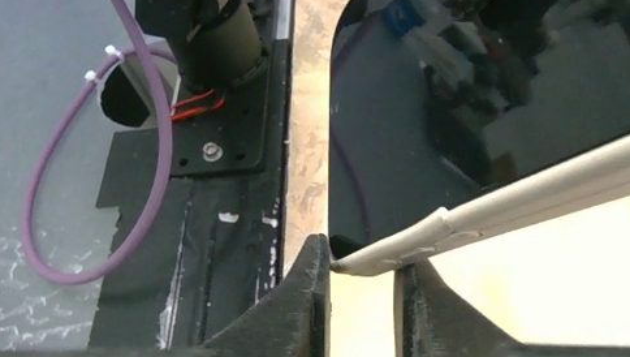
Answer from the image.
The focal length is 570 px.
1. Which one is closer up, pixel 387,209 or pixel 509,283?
pixel 387,209
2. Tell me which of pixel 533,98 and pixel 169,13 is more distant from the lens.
pixel 169,13
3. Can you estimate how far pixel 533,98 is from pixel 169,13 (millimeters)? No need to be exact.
319 mm
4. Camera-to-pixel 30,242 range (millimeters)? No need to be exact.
386 mm
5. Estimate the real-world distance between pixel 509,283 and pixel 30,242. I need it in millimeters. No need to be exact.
305 mm
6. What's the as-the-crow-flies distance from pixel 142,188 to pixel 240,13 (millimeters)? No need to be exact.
136 mm
